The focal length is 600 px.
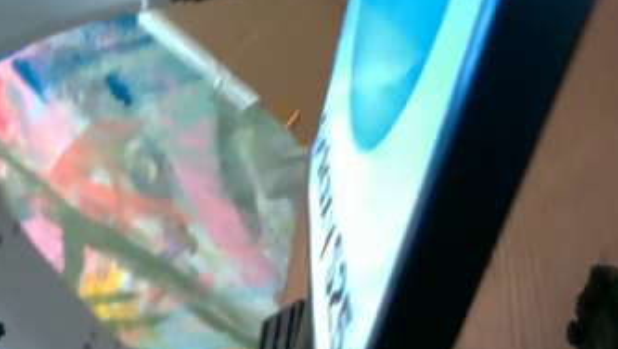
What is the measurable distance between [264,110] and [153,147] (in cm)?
21.6

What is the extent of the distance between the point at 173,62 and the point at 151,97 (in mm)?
81

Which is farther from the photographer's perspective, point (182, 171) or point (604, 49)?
point (182, 171)

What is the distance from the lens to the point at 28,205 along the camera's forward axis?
1126 mm

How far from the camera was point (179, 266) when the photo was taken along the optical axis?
46.47 inches

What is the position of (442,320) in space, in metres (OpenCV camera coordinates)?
(0.012, 0.013, 0.056)

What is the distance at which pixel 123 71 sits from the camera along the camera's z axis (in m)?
0.92

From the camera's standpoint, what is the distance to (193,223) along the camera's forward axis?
3.626 ft

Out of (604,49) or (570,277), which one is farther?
(604,49)

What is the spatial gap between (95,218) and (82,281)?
19.5 cm

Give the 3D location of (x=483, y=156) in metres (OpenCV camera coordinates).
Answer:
(0.013, -0.001, 0.049)

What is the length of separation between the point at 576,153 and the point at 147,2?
0.38m

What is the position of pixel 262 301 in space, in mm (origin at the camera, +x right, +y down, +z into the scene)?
(-94, 246, 1205)

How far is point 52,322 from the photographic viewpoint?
1.200ft

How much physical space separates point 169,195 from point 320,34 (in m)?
0.43

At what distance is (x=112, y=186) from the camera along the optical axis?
42.22 inches

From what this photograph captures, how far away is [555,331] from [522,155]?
39.8 centimetres

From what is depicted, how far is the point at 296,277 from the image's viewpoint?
707mm

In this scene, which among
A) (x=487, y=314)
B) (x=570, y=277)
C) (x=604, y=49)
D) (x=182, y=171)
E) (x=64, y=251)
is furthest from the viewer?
(x=64, y=251)

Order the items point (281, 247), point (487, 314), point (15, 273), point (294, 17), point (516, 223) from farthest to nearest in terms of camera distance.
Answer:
point (281, 247)
point (294, 17)
point (516, 223)
point (487, 314)
point (15, 273)

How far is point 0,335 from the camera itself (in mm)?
334

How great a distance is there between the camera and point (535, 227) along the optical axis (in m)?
0.48

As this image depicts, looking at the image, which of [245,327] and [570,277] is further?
[245,327]
